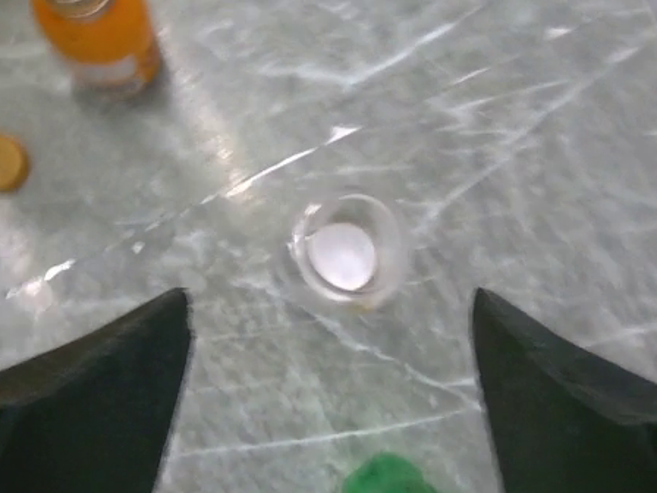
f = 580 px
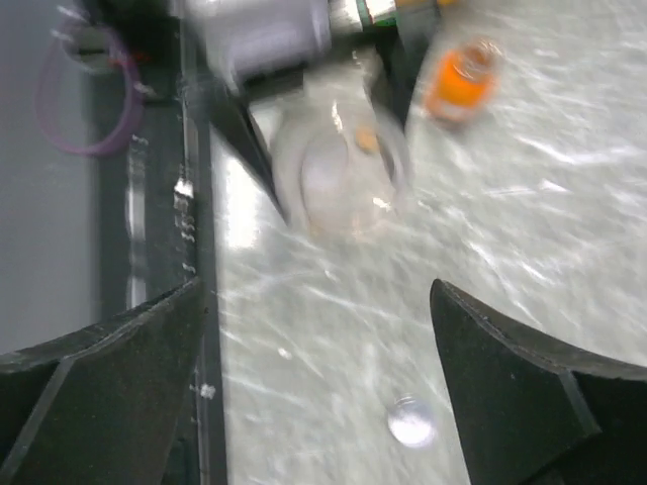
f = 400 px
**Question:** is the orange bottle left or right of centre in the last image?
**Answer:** right

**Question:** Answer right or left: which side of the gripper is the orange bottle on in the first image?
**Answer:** left

